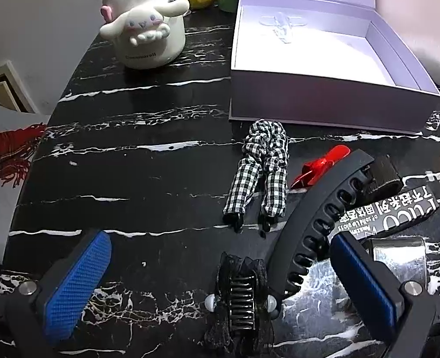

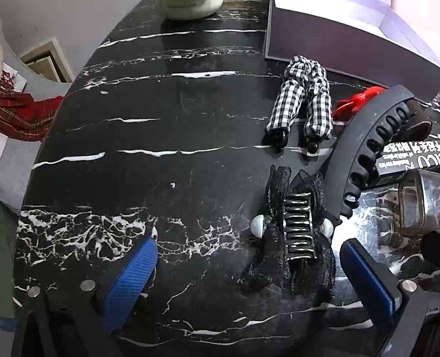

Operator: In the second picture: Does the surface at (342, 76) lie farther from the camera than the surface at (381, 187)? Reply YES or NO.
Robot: YES.
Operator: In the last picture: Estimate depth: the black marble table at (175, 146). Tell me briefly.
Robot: About 148 millimetres.
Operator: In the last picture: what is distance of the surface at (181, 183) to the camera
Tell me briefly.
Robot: Depth: 136 millimetres.
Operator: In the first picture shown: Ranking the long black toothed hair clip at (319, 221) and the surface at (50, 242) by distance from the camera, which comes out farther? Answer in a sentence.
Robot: The surface at (50, 242) lies farther out.
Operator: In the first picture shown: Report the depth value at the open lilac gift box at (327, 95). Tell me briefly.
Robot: Maybe 216 millimetres.
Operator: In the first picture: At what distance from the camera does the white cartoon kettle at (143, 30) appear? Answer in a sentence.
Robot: The white cartoon kettle at (143, 30) sits about 239 millimetres away.
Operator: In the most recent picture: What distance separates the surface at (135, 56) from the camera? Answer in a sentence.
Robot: It's 207 millimetres away.
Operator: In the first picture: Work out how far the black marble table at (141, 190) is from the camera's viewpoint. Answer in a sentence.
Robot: It's about 215 millimetres away.
